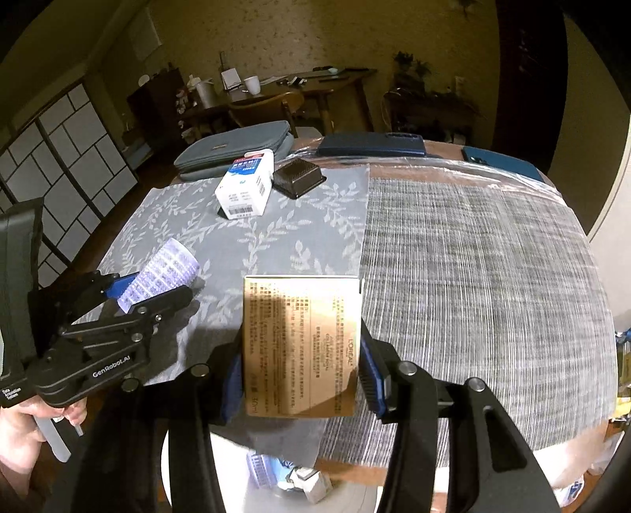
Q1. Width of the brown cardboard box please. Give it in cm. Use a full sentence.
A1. Width-wise, the brown cardboard box comes in at 4.4 cm.

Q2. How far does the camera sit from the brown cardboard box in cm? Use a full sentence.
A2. The brown cardboard box sits 8.9 cm from the camera.

